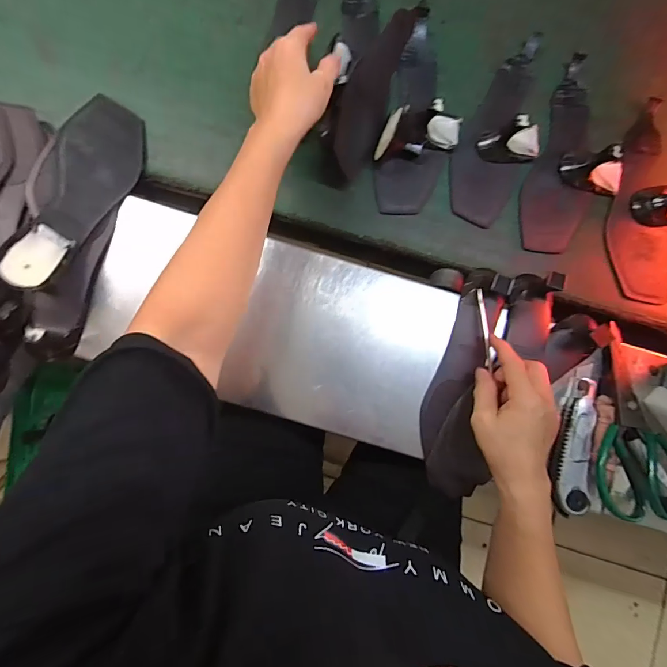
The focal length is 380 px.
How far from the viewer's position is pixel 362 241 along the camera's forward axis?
18.69 inches

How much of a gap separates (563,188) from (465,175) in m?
0.122

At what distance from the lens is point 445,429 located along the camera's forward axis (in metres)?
0.435

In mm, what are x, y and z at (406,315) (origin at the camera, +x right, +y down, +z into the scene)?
(87, -21, 452)

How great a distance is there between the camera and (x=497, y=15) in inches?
20.24

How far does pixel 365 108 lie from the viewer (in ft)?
1.501

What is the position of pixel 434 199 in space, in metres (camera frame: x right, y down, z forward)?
(0.129, -0.171, 0.489)

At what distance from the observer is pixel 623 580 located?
123.6cm

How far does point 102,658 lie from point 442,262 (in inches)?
17.60

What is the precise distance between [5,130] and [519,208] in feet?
2.024

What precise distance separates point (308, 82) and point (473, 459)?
0.423m

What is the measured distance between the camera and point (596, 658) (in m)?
1.243

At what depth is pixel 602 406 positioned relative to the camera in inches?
17.27

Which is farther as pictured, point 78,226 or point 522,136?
point 522,136

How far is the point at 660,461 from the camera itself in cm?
42.5

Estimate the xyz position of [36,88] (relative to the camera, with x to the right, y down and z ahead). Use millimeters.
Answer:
(-371, -305, 477)

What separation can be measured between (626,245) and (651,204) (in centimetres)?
5.6

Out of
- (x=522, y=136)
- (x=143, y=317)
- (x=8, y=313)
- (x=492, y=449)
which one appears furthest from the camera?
(x=522, y=136)

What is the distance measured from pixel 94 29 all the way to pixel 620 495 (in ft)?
2.782

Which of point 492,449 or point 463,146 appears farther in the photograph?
point 463,146

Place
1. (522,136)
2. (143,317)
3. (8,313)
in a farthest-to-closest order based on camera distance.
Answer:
(522,136) → (8,313) → (143,317)

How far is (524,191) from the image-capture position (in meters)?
0.489

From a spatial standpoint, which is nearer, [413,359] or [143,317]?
[143,317]
